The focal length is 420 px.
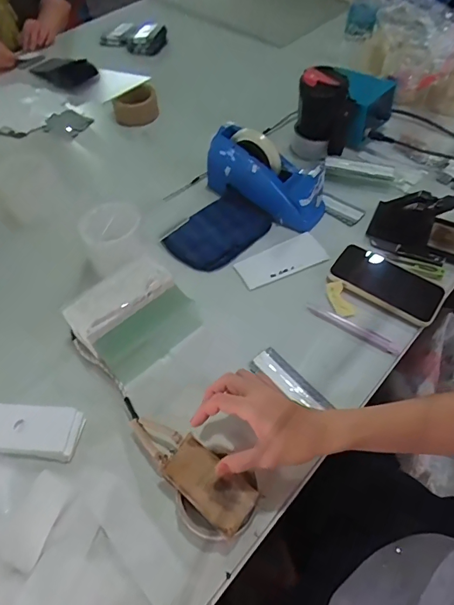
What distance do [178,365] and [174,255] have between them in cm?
20.4

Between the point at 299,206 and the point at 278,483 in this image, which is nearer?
the point at 278,483

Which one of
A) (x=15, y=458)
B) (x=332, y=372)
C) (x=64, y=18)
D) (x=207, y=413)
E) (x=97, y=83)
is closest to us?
(x=207, y=413)

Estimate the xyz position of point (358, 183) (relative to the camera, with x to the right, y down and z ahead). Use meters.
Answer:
(0.242, -0.219, 0.769)

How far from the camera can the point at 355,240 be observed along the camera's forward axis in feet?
2.282

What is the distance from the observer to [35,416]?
51.3 centimetres

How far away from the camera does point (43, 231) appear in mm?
745

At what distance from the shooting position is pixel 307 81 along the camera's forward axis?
704 millimetres

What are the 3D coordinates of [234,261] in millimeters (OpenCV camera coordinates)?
(12, -67, 682)

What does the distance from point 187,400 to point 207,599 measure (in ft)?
0.667

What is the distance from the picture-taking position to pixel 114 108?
36.05 inches

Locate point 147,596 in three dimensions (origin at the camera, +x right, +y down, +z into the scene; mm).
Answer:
(-79, 291, 414)

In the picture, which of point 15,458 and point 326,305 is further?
point 326,305

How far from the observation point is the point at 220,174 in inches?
28.44

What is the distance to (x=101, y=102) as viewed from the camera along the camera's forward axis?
3.022ft

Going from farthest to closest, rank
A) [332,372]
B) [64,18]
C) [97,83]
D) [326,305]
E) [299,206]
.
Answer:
1. [64,18]
2. [97,83]
3. [299,206]
4. [326,305]
5. [332,372]

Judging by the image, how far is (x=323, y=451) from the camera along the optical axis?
1.345ft

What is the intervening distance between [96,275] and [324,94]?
0.489 m

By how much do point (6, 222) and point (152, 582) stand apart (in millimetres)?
598

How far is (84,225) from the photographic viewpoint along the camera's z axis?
60.1cm

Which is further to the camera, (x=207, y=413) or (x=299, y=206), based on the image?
(x=299, y=206)

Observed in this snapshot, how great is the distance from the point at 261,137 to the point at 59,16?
93.5 cm

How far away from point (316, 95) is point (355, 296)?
36.7 cm
